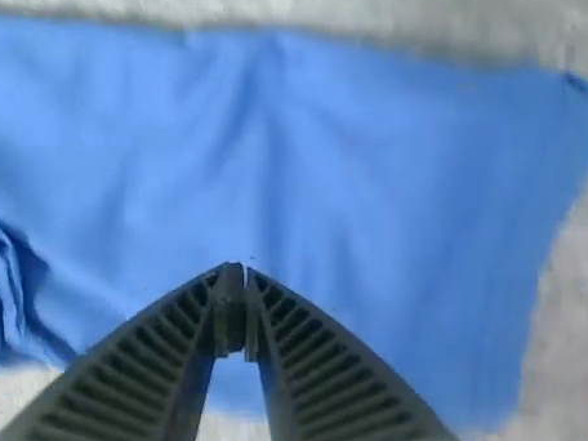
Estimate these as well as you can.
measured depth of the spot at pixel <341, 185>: 0.218 m
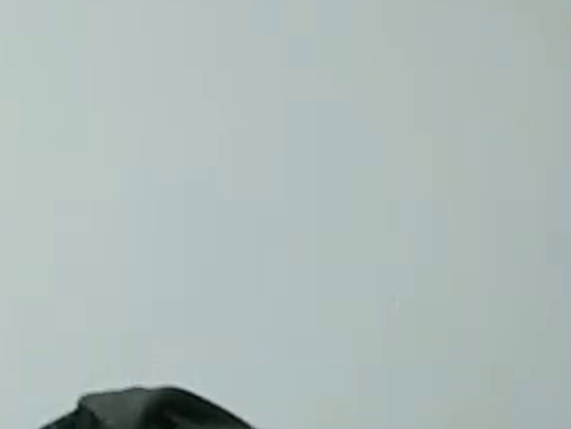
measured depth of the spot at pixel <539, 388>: 0.561 m
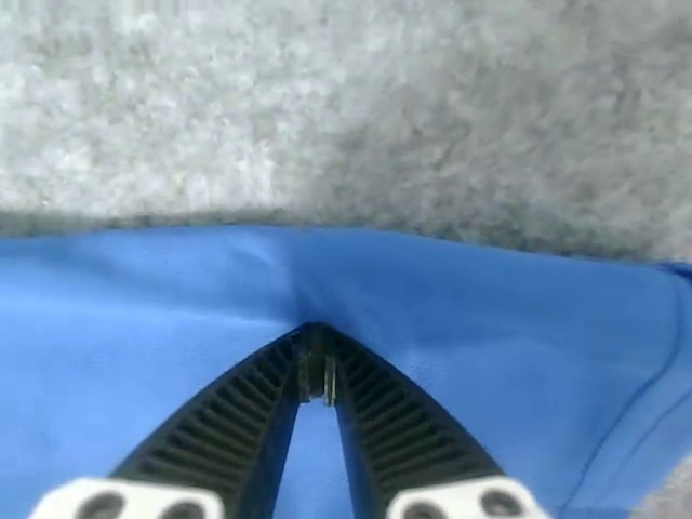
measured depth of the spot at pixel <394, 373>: 0.108 m
